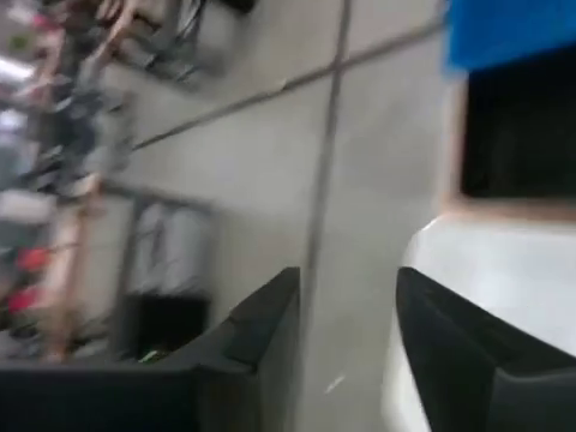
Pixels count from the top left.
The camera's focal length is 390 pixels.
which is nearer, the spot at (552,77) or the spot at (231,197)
spot at (552,77)
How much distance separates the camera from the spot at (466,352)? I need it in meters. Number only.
0.06
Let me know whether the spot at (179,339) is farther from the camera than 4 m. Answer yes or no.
No
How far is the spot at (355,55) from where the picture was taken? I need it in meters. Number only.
2.06
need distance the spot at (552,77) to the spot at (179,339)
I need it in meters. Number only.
2.70
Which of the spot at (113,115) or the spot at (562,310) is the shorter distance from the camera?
spot at (562,310)
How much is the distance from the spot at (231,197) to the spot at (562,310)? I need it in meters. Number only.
2.64
